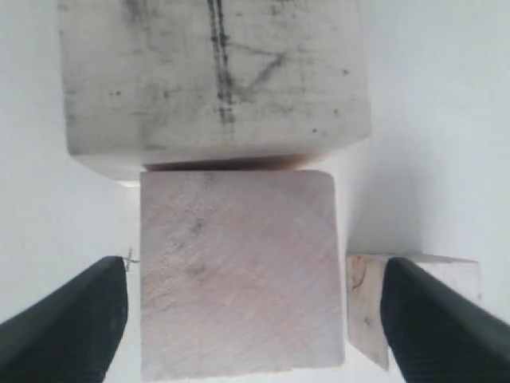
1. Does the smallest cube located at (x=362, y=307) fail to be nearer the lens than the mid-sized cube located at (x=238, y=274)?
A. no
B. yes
B.
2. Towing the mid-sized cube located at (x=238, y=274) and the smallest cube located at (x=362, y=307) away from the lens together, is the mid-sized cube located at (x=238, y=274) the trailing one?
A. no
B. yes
B.
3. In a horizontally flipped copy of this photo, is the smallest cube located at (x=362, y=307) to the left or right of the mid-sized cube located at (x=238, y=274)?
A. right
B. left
B.
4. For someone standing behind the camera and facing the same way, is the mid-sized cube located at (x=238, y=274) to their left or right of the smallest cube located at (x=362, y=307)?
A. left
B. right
A.
